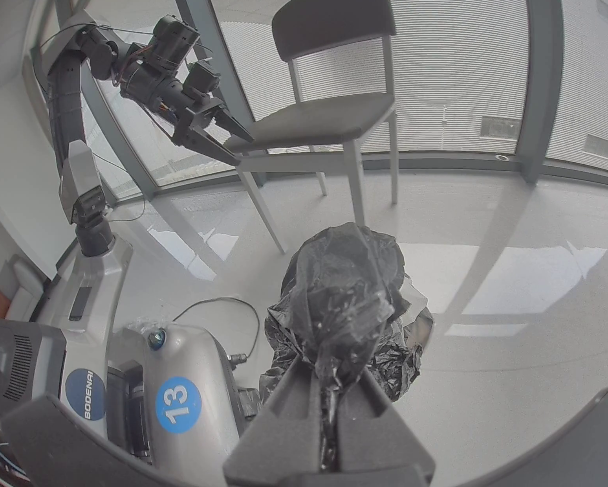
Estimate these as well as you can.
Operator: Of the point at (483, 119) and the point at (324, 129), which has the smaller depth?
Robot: The point at (324, 129)
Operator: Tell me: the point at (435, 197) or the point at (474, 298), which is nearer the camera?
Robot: The point at (474, 298)
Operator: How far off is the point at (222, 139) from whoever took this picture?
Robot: 124.8 cm
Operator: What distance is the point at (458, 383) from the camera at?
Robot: 33.3 cm
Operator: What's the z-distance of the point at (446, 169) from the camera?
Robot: 82.8 cm
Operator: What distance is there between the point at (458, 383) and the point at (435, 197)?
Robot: 68.9 cm
